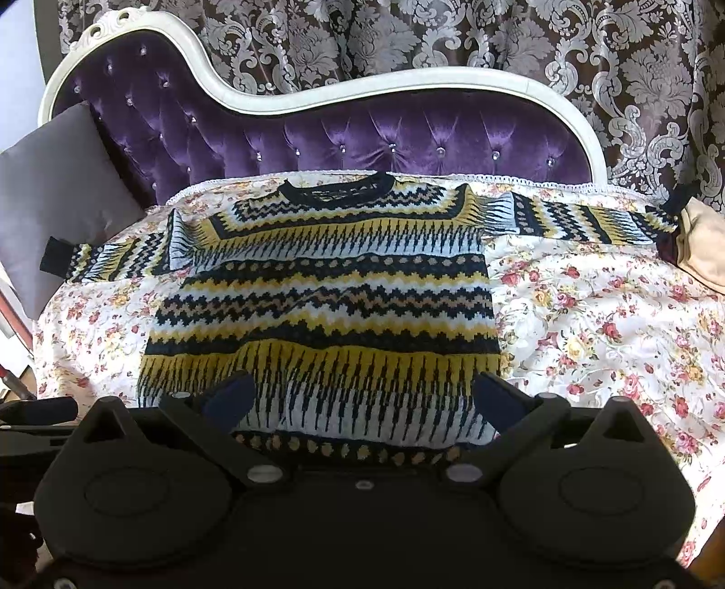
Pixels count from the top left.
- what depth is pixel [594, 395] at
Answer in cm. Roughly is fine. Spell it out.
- Twenty-two centimetres.
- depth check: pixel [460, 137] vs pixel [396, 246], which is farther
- Pixel [460, 137].
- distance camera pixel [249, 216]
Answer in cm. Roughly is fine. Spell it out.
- Fifty centimetres.
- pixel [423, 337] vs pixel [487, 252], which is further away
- Pixel [487, 252].
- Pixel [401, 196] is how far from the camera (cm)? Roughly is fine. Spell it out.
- Forty-nine centimetres.
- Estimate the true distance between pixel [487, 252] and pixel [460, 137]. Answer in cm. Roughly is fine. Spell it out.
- Twenty-four centimetres.
